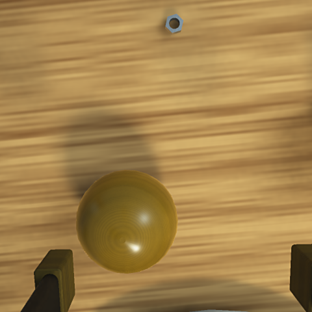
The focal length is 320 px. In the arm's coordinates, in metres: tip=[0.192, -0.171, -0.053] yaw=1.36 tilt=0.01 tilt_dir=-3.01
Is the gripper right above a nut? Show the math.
Nut: at (177, 19)
Going straight down, the gripper lands at: (174, 229)
Gap right in the picture ≈ 0.006 m
Gap up in the picture ≈ 0.116 m
Picture right, in the arm's axes = (cos(yaw), sin(yaw)) = (cos(1.36), sin(1.36)) = (0.209, 0.978)
Picture up, in the arm's axes = (-sin(yaw), cos(yaw)) = (-0.978, 0.209)
Move = gap right · picture right + gap up · picture up = 0.006 · (0.209, 0.978) + 0.116 · (-0.978, 0.209) = (-0.112, 0.030) m
Goal = tip + move = (0.192, -0.171) + (-0.112, 0.030) = (0.080, -0.141) m
Distance to move = √((-0.112)² + 0.030²) = 0.116 m
Lined up (within 0.02 m)? 0.116 ≥ 0.02, so no
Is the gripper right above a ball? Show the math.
Ball: at (127, 222)
Going straight down, the gripper lands at: (174, 229)
Gap right in the picture ≈ -0.024 m
Gap up in the picture ≈ 0.010 m
Picture right, in the arm's axes = (cos(yaw), sin(yaw)) = (cos(1.36), sin(1.36)) = (0.209, 0.978)
Picture up, in the arm's axes = (-sin(yaw), cos(yaw)) = (-0.978, 0.209)
Move = gap right · picture right + gap up · picture up = -0.024 · (0.209, 0.978) + 0.010 · (-0.978, 0.209) = (-0.015, -0.021) m
Goal = tip + move = (0.192, -0.171) + (-0.015, -0.021) = (0.177, -0.192) m
Distance to move = √((-0.015)² + (-0.021)²) = 0.026 m
Lined up (within 0.02 m)? 0.026 ≥ 0.02, so no
